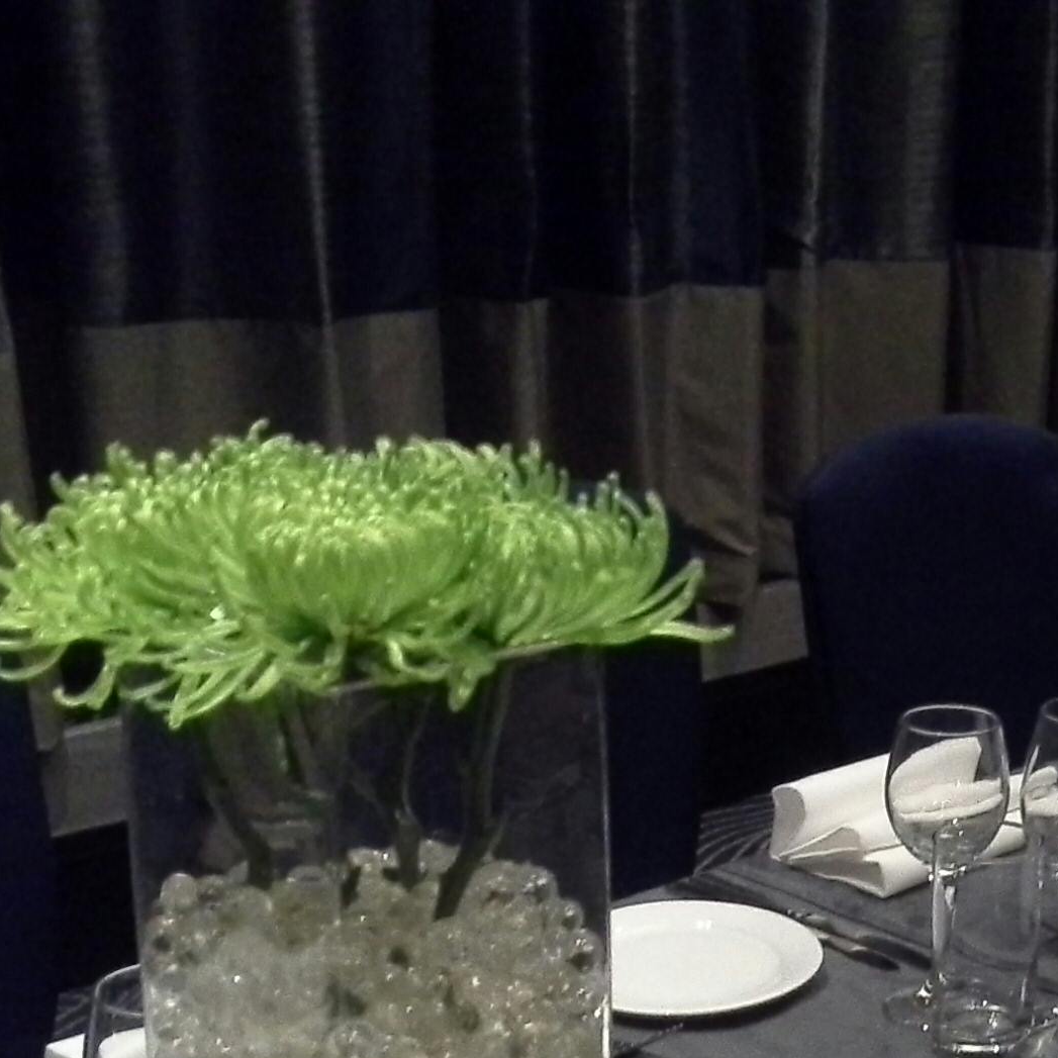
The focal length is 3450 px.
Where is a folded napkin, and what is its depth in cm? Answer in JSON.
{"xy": [861, 821], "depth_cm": 195.8}
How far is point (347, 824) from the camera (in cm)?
112.5
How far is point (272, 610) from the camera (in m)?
1.065
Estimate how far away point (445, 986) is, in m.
1.152
